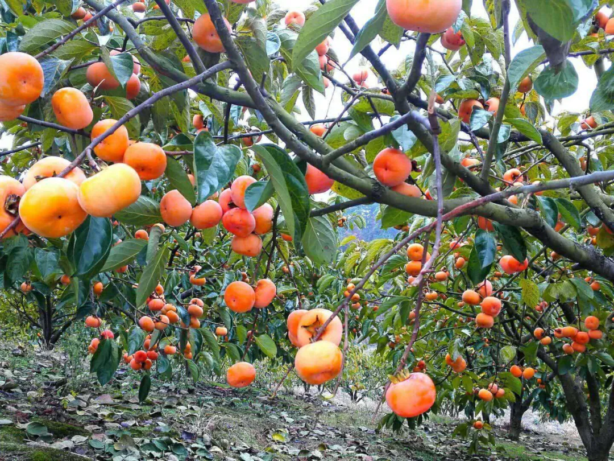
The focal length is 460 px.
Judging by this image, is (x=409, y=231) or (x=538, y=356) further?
(x=538, y=356)

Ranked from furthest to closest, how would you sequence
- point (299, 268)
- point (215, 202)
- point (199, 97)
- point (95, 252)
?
point (299, 268)
point (199, 97)
point (215, 202)
point (95, 252)

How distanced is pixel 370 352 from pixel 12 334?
12.5 m

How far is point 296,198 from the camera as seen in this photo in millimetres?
1011

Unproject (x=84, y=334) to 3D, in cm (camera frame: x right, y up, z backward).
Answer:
(-289, -135, -601)

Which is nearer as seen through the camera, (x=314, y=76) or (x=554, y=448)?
(x=314, y=76)

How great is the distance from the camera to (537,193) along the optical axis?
1.77 meters

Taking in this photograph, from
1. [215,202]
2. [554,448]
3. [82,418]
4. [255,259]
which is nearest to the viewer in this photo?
[215,202]

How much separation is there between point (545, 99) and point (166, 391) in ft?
24.1

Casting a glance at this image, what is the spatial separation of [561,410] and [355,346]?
4.94 meters

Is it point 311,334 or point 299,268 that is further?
point 299,268

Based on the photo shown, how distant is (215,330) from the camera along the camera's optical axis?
4.23 meters

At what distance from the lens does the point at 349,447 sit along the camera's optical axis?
19.0 feet

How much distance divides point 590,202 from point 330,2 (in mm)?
1572

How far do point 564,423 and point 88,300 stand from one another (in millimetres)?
20595

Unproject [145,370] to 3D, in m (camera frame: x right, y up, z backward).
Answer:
(-1.35, -1.17, -3.85)

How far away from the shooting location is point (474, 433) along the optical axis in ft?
19.0

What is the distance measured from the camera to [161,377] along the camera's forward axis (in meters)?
7.74

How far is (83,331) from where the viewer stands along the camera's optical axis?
19.5 feet

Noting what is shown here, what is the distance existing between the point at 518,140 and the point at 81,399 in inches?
189

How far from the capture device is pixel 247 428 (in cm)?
579

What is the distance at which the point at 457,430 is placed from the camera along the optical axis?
577 cm

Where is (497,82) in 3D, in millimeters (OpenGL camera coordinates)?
(768, 597, -1861)
